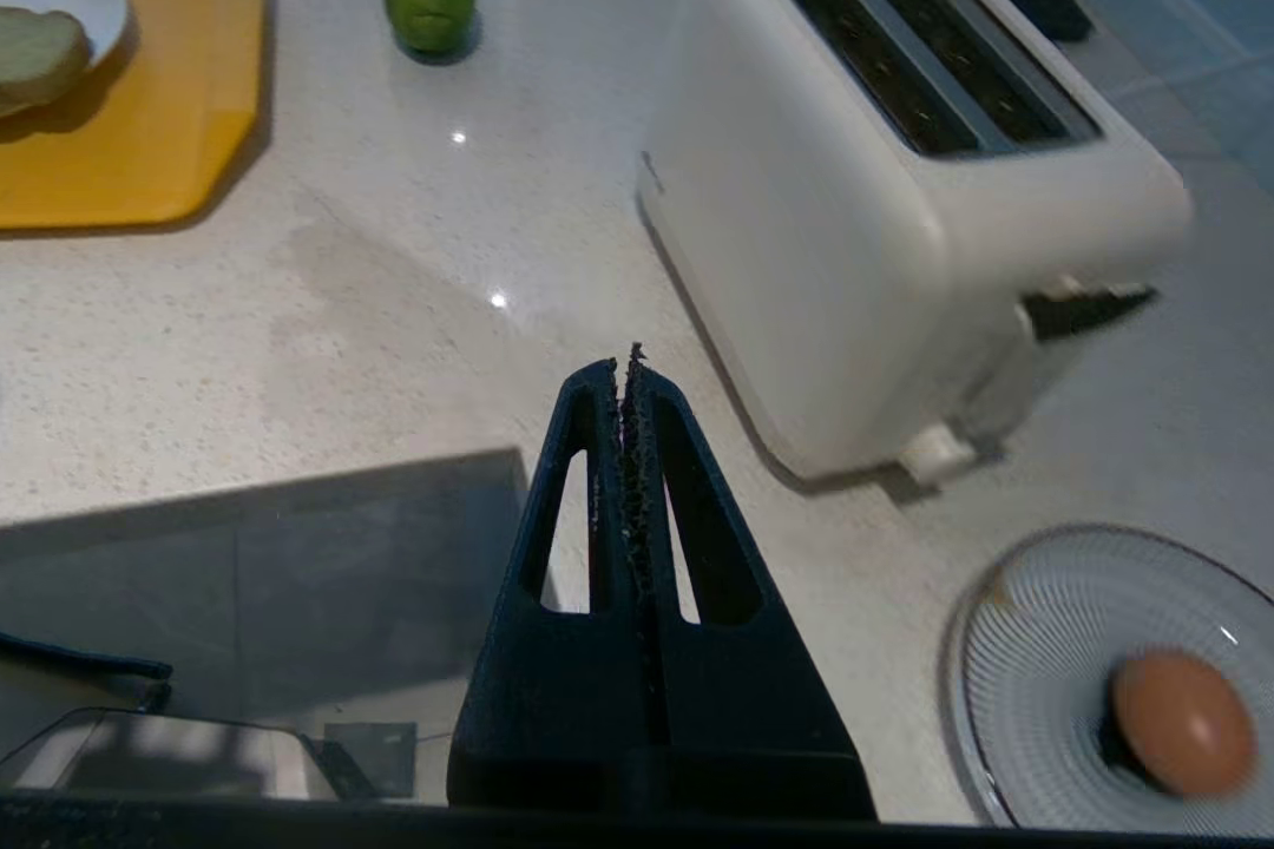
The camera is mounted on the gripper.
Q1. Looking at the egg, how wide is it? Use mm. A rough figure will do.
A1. 45

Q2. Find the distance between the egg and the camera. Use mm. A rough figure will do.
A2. 289

